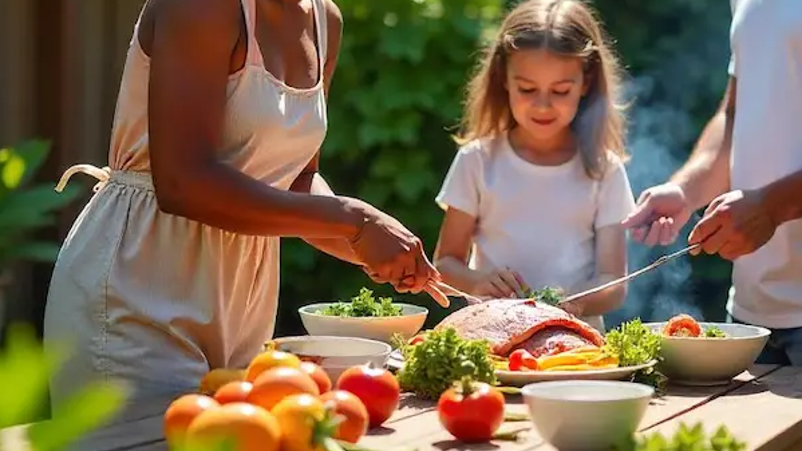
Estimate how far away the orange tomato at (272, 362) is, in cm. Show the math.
Edges: (245, 376), (299, 359)
Physical size ≈ 8.2 cm
Apparent size = √((299 − 245)² + (376 − 359)²) = 57 px
Focal length ≈ 1520 px
Distance from the camera = focal length × physical size ÷ apparent size = 1520 × 8.2 ÷ 57 = 218.7 cm
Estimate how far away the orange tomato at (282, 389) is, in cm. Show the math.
Edges: (248, 401), (313, 379)
Physical size ≈ 9.1 cm
Apparent size = √((313 − 248)² + (401 − 379)²) = 69 px
Distance from the camera = focal length × physical size ÷ apparent size = 1520 × 9.1 ÷ 69 = 200.5 cm
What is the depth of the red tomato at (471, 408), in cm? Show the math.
Edges: (437, 411), (504, 411)
Physical size ≈ 9.7 cm
Apparent size = 504 − 437 = 67 px
Distance from the camera = focal length × physical size ÷ apparent size = 1520 × 9.7 ÷ 67 = 220.1 cm
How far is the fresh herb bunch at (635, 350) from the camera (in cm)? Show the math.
Edges: (622, 322), (663, 385)
Physical size ≈ 13.0 cm
Apparent size = √((663 − 622)² + (385 − 322)²) = 75 px
Distance from the camera = focal length × physical size ÷ apparent size = 1520 × 13.0 ÷ 75 = 263.5 cm
